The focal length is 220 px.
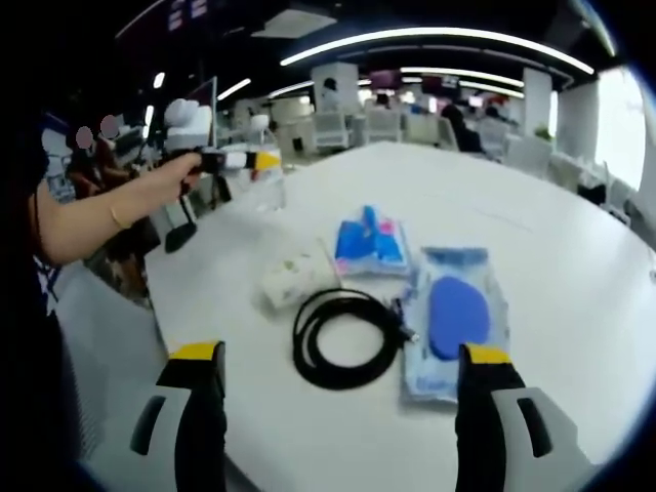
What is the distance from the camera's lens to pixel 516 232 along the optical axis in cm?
32.7

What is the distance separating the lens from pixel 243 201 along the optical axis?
55.7cm

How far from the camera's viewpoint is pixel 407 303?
23.1cm

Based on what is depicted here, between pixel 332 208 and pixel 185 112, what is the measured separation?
0.34 metres

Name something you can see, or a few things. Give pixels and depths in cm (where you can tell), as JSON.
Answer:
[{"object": "packet", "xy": [449, 313], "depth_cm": 20.9}, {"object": "pouch", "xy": [367, 245], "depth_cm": 30.6}, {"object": "coiled cable", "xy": [343, 339]}, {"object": "bottle", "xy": [269, 175], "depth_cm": 32.6}, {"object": "cup", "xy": [297, 275], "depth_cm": 22.7}, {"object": "table", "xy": [554, 257]}]

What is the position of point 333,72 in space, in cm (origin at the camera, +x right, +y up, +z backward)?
(-9.8, 438.6, -405.3)

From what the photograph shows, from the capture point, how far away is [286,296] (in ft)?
0.75

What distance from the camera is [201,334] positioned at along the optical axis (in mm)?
227

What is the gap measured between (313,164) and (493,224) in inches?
25.06

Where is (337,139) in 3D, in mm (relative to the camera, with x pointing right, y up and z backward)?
(2, 1515, -2735)

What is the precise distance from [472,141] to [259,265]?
2101 millimetres

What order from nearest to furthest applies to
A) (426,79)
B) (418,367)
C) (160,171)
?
(418,367) < (160,171) < (426,79)

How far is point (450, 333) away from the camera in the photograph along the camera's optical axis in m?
0.19

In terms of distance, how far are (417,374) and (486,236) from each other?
0.958 ft

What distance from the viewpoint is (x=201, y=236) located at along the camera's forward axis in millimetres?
432

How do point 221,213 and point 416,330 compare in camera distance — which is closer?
point 416,330

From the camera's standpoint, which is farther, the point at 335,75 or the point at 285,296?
the point at 335,75

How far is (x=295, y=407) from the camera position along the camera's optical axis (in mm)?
158
